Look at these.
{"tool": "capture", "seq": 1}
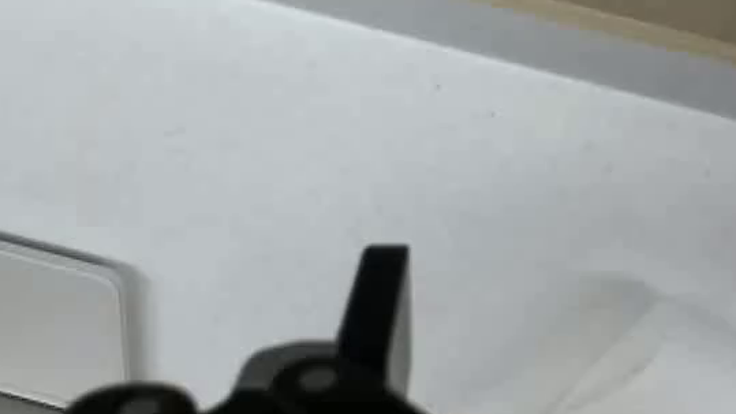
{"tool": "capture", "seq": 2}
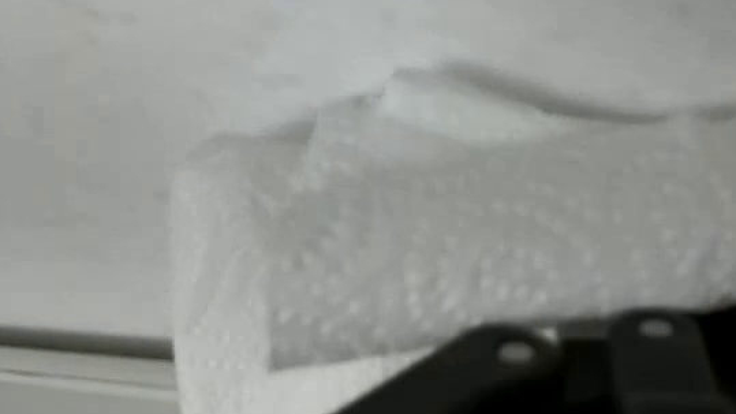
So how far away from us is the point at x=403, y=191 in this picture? Along the camera's viewing axis, the point at x=403, y=191 is 150 mm out.
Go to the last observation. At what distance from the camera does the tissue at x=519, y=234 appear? From the lens, the tissue at x=519, y=234 is about 142 mm away.
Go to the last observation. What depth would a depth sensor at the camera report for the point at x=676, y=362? Measured from the camera, the point at x=676, y=362 is 113 mm away.
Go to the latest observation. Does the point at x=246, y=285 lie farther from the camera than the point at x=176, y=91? no
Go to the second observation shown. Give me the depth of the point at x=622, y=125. From the lens, the point at x=622, y=125 is about 151 mm away.
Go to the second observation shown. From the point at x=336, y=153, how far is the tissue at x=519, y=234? As the crow flies, the point at x=336, y=153 to the tissue at x=519, y=234 is 36 mm.
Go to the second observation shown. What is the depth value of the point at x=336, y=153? Along the camera's viewing axis, the point at x=336, y=153 is 163 mm out.
